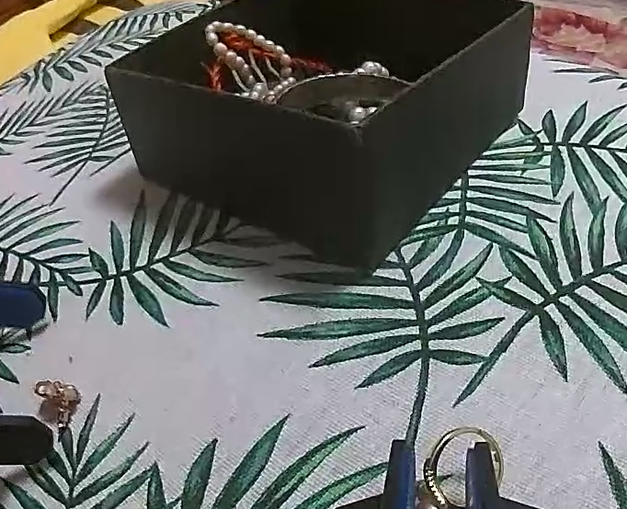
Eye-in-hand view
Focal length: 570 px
- Out of the black open box @ (x=343, y=143) and the yellow plush toy @ (x=76, y=10), which one is the farther away?
- the yellow plush toy
- Depth reading at pixel (x=242, y=350) in centimetres?
- about 17 centimeters
- Distance of the pearl @ (x=449, y=479) from camera < 30 centimeters? Answer yes or no.
- yes
- the depth at pixel (x=347, y=416) in centimetres?
- about 15 centimeters
- Tell me the distance from the viewpoint to pixel (x=588, y=159). Answer in centimetres.
- about 22 centimeters
- From the camera, how far is pixel (x=226, y=269) in centimetres?
- about 20 centimeters
- Next, the distance between the yellow plush toy @ (x=76, y=10) and the pearl @ (x=449, y=479). Answer in centimetres.
- about 75 centimeters
- I want to know how far pixel (x=347, y=416) is from the black open box @ (x=343, y=143). Answer in centimetres.
- about 7 centimeters
